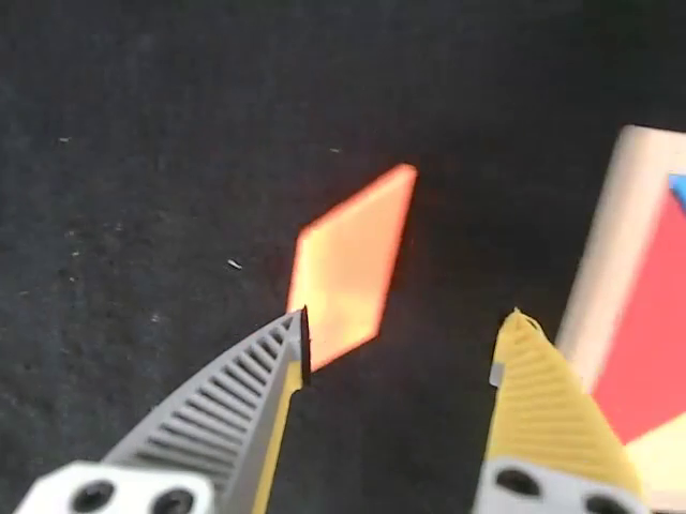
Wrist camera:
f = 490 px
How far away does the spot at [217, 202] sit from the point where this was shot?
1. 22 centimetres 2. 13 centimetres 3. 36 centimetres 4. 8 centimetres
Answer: 2.
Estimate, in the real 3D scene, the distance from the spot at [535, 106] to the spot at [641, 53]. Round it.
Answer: 3 centimetres
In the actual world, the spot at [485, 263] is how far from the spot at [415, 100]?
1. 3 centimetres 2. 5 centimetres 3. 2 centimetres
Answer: 2.
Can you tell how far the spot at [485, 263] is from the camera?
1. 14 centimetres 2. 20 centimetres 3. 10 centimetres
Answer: 1.
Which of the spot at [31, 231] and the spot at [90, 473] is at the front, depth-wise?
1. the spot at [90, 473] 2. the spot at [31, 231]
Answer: 1.
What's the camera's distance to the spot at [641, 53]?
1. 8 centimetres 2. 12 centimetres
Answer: 2.
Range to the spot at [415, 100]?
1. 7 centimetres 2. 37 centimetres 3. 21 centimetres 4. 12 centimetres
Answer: 4.
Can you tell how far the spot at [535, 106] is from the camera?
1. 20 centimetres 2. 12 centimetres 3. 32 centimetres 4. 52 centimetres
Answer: 2.
